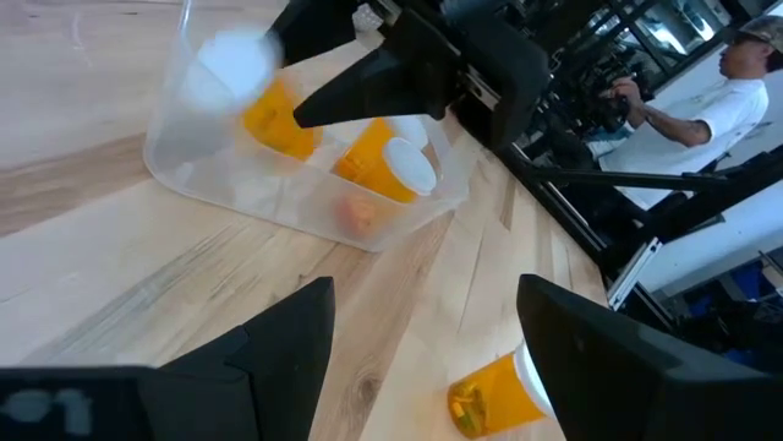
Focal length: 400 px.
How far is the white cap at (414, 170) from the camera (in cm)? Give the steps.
Physical size ≈ 4.4 cm
Endpoints: (387, 143), (433, 189)
Apparent size = √((433 − 387)² + (189 − 143)²) = 65 px
Distance from the camera = focal length × physical size / apparent size = 400 × 4.4 / 65 = 27.1 cm
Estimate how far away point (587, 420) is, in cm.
7.4
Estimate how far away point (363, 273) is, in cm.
28.4
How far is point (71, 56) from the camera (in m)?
0.22
